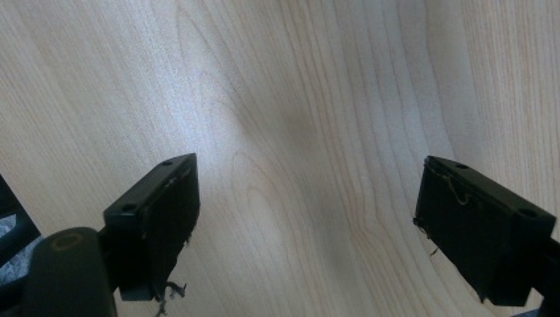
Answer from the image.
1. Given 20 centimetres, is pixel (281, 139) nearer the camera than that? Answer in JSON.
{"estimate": true}
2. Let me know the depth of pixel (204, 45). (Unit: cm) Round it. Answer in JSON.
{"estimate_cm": 14}
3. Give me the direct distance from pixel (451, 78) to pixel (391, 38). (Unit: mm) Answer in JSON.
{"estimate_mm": 39}
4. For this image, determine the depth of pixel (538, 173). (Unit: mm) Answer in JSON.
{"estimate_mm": 165}
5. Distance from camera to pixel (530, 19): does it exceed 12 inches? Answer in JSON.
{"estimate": false}
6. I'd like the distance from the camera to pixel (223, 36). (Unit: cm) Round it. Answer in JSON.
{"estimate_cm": 14}
